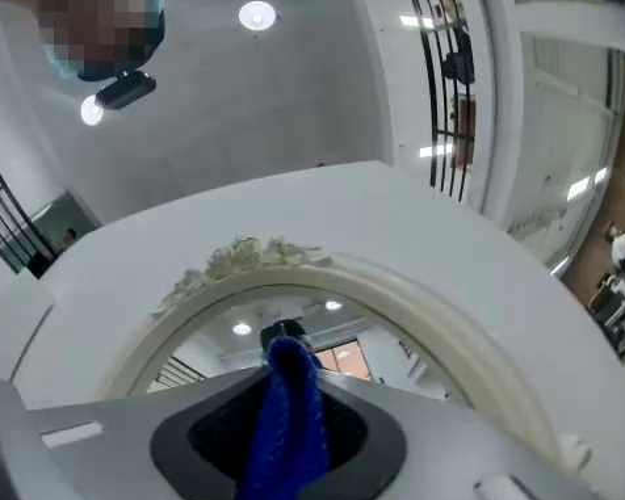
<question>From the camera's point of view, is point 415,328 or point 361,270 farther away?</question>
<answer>point 361,270</answer>
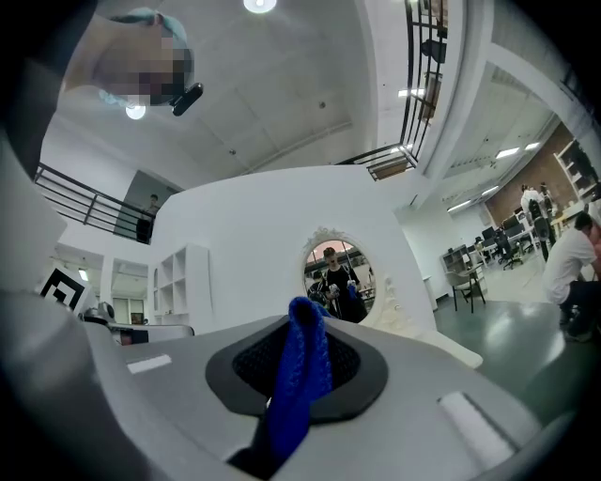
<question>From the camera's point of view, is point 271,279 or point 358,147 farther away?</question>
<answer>point 358,147</answer>
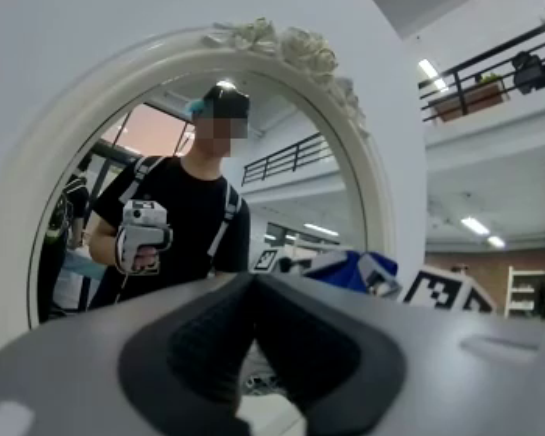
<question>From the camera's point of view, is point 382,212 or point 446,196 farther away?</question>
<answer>point 446,196</answer>
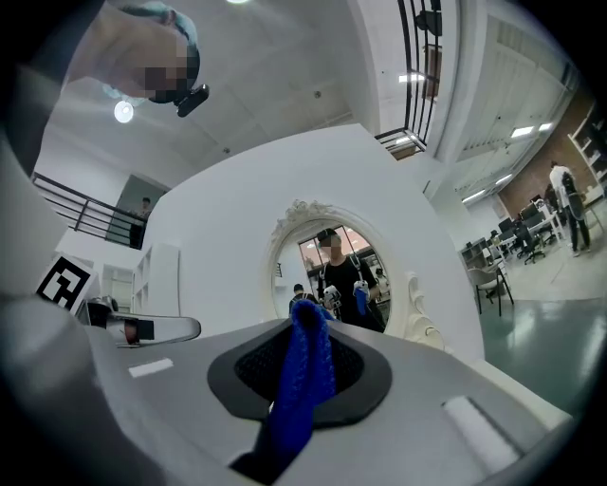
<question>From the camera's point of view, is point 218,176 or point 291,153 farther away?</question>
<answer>point 218,176</answer>
